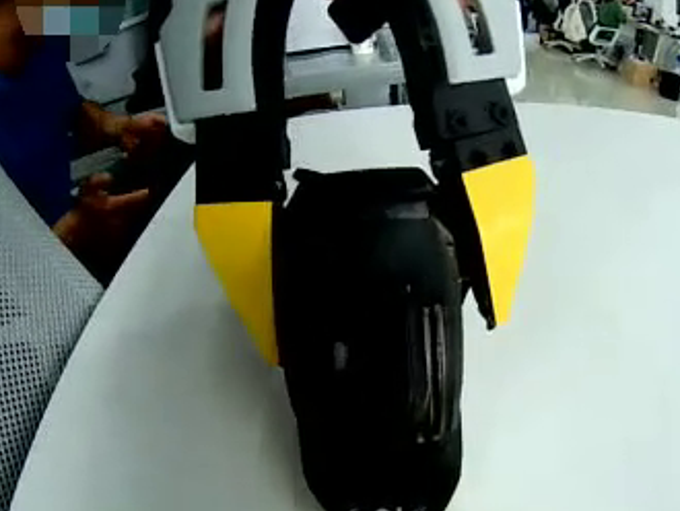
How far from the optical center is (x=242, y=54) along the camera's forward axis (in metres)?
0.102

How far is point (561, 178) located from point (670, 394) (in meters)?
0.196

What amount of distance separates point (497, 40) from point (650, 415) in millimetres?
144

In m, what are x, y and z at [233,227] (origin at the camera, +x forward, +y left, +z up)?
(0.113, 0.028, 0.008)

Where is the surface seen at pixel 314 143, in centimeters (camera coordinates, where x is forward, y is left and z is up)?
(39.2, 2.4, 10.3)

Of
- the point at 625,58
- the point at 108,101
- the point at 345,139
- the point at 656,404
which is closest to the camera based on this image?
the point at 656,404

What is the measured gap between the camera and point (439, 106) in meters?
0.108

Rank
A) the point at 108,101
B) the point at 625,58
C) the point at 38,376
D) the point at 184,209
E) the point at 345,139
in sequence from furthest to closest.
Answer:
the point at 625,58 → the point at 108,101 → the point at 345,139 → the point at 184,209 → the point at 38,376

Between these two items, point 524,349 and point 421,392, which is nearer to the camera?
point 421,392

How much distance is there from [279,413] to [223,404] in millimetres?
25

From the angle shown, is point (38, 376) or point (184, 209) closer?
point (38, 376)

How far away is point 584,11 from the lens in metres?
3.476

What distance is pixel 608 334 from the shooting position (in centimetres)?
16.5

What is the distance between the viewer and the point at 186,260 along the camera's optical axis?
25.8 centimetres

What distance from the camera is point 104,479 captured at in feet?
0.456

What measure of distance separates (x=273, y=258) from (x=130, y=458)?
10.7 centimetres

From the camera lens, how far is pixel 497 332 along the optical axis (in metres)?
0.176

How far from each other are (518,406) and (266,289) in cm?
10.0

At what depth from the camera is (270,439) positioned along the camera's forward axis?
149mm

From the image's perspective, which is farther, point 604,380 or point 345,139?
point 345,139

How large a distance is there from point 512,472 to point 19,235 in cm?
27.0

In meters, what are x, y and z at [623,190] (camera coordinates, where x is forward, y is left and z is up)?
(0.270, -0.204, 0.055)

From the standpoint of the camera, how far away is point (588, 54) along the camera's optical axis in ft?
11.895
